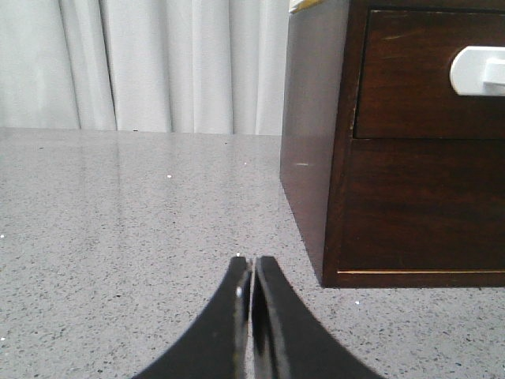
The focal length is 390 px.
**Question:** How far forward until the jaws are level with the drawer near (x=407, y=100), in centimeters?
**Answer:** 15

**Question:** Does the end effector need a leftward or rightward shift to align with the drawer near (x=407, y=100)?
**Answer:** right

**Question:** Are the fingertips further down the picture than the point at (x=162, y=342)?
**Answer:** no

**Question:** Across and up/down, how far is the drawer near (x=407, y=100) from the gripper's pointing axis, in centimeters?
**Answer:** right: 10, up: 3

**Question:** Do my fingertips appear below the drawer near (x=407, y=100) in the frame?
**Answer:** yes

